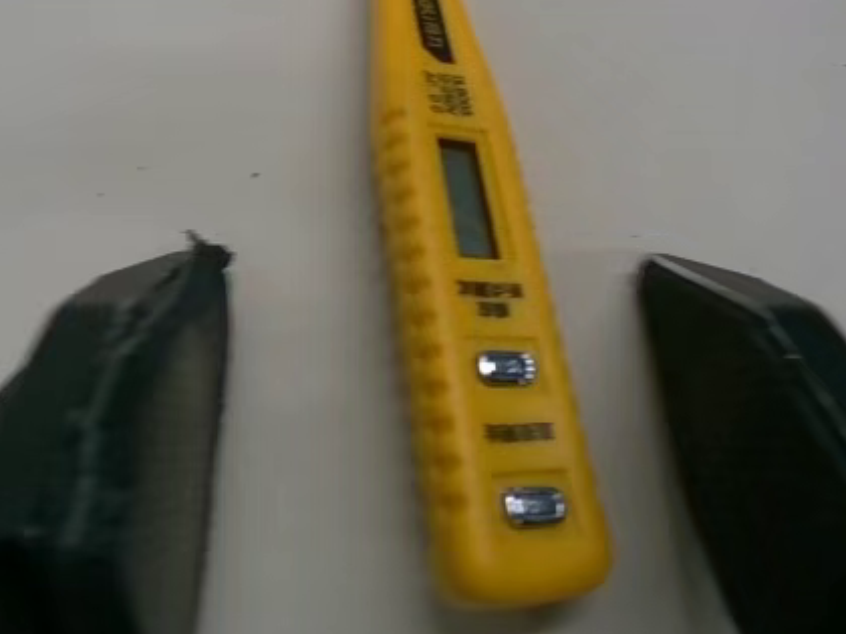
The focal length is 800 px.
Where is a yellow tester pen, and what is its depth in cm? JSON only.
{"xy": [512, 502], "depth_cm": 7.7}
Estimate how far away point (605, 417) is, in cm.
9.0
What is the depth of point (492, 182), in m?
0.096
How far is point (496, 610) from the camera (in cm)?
8.1
